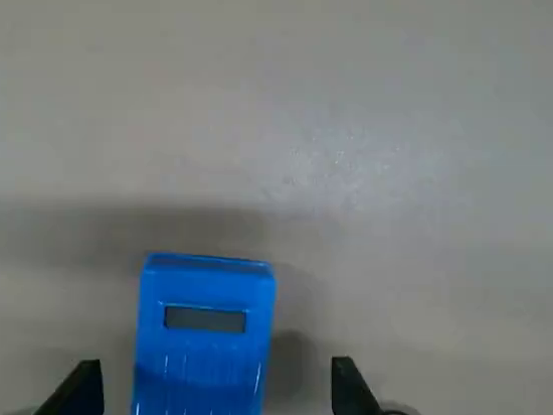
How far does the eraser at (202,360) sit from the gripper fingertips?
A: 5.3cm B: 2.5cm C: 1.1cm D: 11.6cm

C

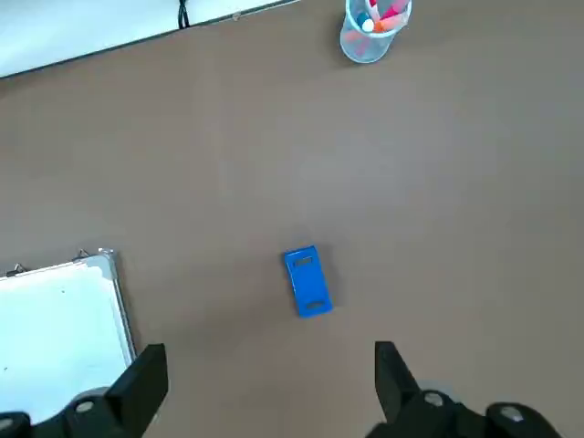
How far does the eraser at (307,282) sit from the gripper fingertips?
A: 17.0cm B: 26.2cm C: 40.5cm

C

